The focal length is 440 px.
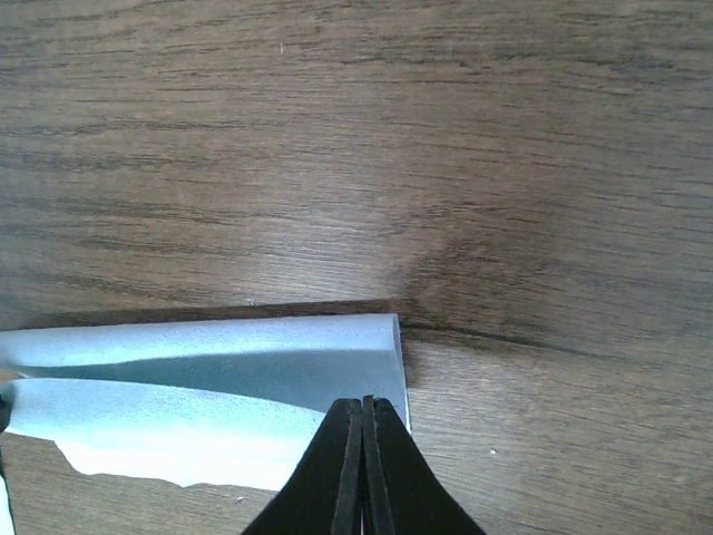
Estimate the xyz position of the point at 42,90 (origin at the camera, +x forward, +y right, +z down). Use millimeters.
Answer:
(121, -87, -50)

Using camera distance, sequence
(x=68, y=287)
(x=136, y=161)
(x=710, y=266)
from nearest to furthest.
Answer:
(x=710, y=266), (x=136, y=161), (x=68, y=287)

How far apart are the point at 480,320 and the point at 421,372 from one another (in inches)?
0.88

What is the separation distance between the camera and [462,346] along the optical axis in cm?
11.3

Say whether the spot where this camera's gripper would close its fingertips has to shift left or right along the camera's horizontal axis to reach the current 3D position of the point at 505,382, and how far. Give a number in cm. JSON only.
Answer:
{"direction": "right", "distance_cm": 3.8}

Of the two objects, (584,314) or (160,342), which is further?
(160,342)

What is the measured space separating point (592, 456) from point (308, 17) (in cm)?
13.1

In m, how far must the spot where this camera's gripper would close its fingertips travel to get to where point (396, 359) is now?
0.02

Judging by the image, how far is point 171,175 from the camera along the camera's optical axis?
0.12 metres

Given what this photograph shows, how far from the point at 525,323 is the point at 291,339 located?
61 mm

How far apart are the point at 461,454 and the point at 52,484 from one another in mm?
168

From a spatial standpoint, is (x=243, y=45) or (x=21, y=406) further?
(x=21, y=406)

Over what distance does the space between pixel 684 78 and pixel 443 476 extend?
0.11 m

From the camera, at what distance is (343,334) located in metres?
0.12

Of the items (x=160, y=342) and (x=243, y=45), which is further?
(x=160, y=342)

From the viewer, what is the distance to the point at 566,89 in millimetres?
90

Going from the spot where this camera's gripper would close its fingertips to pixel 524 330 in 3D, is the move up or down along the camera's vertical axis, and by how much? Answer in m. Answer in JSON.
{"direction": "up", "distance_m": 0.019}

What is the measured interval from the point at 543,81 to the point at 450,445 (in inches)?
3.80

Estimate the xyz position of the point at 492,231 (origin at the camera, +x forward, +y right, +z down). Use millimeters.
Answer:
(102, 33, -9)

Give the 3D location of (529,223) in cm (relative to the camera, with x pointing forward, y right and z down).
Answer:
(10.0, 4.0, -1.0)

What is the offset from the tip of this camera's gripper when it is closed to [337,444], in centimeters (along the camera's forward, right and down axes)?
(-2.3, -0.4, -0.5)

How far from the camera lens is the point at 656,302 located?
98 millimetres

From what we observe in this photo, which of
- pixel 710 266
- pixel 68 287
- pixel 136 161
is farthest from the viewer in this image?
pixel 68 287

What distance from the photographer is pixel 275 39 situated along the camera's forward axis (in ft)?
0.33

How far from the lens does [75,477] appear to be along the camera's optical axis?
0.17 meters

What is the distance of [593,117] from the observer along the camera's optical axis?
0.296 feet

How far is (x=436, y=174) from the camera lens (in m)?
0.10
